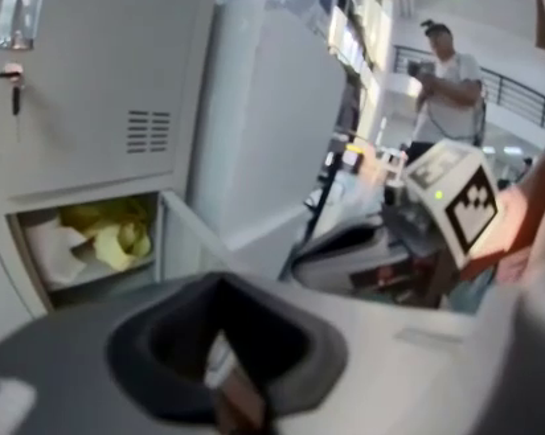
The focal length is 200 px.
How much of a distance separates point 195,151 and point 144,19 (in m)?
0.26

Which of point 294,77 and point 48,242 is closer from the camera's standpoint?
point 48,242

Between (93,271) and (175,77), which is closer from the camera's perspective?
(175,77)

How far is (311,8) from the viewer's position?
0.44 m

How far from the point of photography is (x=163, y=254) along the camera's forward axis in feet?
1.21

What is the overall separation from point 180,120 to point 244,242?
0.31 m

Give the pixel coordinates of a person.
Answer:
(449, 89)

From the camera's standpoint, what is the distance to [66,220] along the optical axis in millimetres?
290

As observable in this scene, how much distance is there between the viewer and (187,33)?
0.613ft

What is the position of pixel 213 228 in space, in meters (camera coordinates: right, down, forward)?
(-0.121, 0.025, 0.407)

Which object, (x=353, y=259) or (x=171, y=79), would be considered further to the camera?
(x=171, y=79)

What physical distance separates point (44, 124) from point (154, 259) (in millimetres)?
385

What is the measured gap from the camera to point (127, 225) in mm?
382

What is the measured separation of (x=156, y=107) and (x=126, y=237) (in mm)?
313

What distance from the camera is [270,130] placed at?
1.229 ft

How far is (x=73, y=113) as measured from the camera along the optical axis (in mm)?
127

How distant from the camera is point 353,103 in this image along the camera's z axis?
5.478 ft

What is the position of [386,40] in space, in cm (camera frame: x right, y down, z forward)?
(290.5, -374.2, 333.4)
